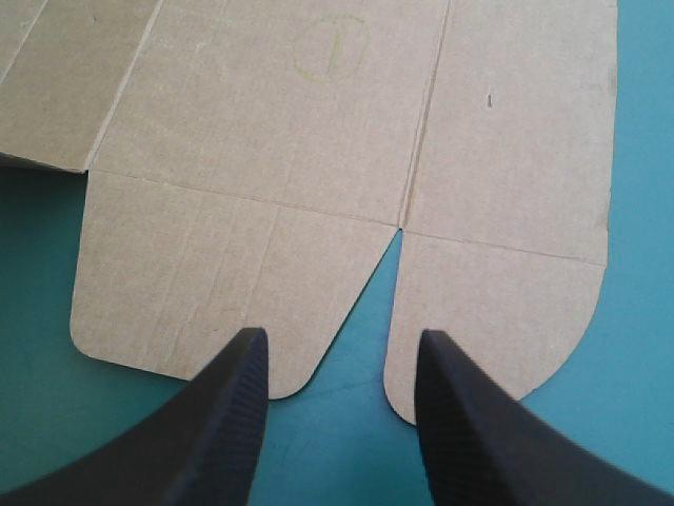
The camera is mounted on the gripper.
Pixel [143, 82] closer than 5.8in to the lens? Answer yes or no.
no

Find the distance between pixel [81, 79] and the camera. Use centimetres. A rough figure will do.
Somewhere near 33cm.

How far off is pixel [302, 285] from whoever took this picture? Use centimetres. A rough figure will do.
Roughly 27cm from the viewpoint.

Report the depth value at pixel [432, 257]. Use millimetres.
Approximately 264mm.

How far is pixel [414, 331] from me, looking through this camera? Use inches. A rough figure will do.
Estimated at 10in.

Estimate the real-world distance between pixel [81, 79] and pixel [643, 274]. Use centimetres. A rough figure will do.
34cm

